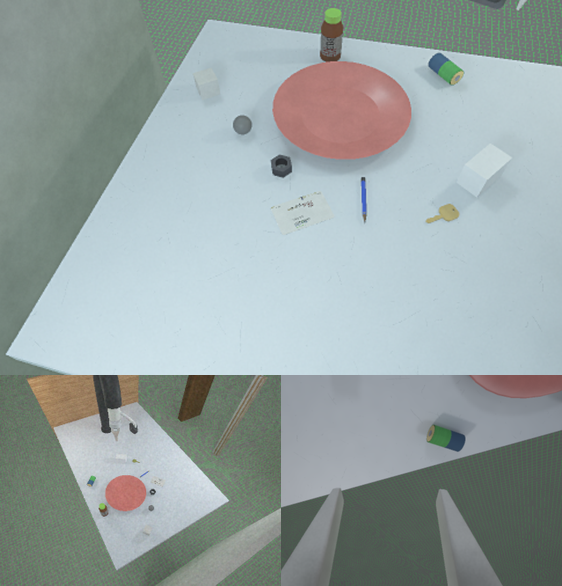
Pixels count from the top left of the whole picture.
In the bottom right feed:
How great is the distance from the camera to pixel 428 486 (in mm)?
1611

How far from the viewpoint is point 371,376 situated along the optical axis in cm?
32.3

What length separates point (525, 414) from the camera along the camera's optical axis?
0.398 metres

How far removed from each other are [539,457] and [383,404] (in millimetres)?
1325

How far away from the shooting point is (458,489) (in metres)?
1.651

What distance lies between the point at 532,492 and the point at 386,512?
3.638ft

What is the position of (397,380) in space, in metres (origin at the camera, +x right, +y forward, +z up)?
(-0.036, 0.331, 0.155)

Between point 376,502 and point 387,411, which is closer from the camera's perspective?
point 387,411

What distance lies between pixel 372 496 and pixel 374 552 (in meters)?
1.048

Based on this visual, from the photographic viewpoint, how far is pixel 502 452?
4.548ft

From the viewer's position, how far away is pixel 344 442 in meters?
0.418

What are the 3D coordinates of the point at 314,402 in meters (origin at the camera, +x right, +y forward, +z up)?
(-0.180, 0.348, 0.131)

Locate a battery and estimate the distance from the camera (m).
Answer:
(446,438), 0.388 m

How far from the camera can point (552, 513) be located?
1959mm

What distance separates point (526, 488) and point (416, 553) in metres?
1.373

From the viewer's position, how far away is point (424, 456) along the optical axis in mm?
461
